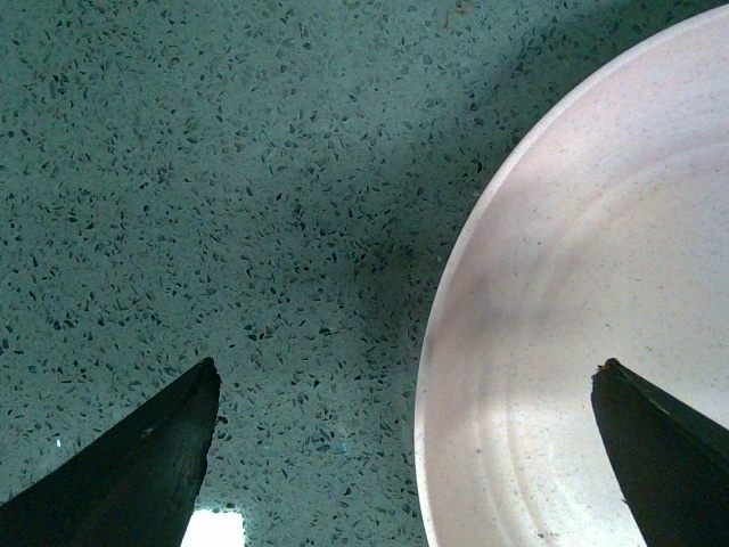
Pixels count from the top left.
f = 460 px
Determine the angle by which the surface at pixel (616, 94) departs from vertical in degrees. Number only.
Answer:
35
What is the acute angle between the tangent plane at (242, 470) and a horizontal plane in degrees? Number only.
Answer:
0
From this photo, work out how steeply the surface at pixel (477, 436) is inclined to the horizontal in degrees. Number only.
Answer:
25
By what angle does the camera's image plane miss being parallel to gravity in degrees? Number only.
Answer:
87
